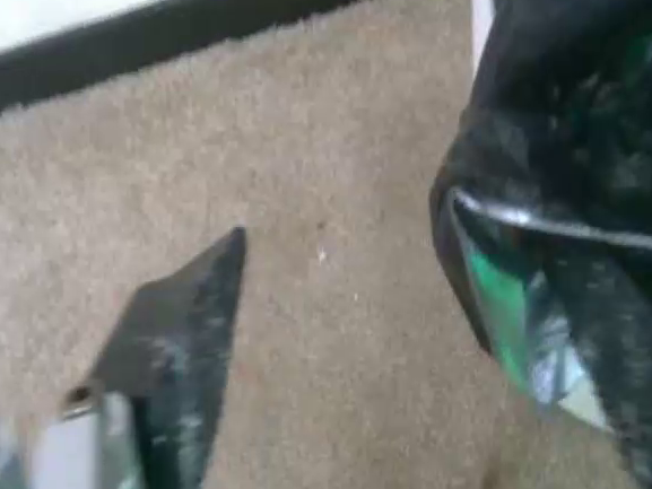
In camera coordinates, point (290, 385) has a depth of 386mm.
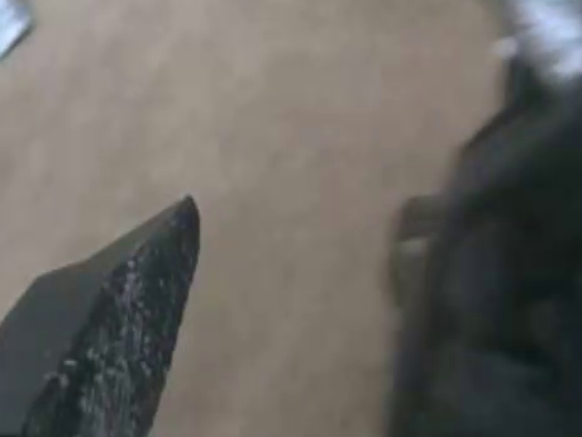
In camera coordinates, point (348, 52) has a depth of 678mm.
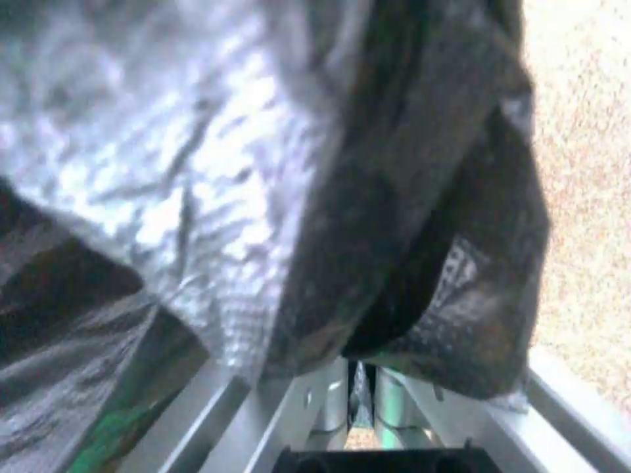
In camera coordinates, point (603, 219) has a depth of 266mm.
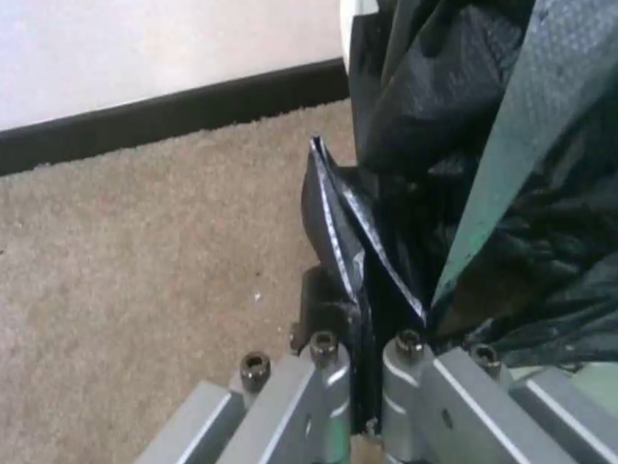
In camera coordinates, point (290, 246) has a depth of 418mm.
